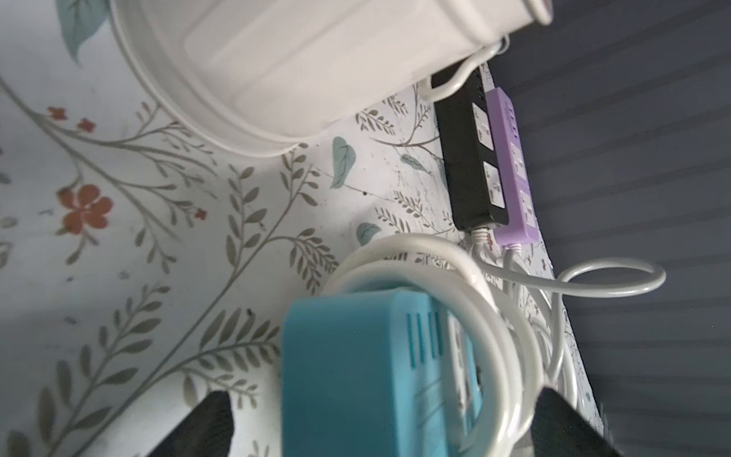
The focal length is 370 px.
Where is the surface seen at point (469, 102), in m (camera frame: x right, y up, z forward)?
(0.086, 0.098, 0.297)

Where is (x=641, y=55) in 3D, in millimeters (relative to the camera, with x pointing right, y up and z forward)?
(344, 202, 432)

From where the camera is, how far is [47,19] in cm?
10.2

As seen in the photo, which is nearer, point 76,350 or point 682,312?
point 76,350

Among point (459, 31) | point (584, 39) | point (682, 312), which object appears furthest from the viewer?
point (682, 312)

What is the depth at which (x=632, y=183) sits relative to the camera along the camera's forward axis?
0.485 meters

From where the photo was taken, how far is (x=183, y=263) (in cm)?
12.2

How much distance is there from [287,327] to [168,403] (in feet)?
0.145

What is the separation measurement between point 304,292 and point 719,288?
0.587 m

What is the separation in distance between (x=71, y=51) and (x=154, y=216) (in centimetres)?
4.9

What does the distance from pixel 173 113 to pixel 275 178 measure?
0.148ft

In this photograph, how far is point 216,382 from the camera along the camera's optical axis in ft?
0.406

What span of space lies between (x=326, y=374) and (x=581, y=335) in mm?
623

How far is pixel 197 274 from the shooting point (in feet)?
0.409

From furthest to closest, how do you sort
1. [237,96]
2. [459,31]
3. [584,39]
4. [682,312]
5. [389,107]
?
[682,312]
[584,39]
[389,107]
[237,96]
[459,31]

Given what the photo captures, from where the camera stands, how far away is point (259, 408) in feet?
0.441

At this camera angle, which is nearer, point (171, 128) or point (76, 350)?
point (76, 350)

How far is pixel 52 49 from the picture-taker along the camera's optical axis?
0.334 ft

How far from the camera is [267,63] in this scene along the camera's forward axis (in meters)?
0.102

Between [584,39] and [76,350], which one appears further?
[584,39]

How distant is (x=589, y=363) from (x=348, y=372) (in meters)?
0.647

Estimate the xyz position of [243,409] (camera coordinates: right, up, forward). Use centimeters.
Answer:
(-4.0, -5.6, 13.0)

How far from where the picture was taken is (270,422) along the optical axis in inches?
5.40
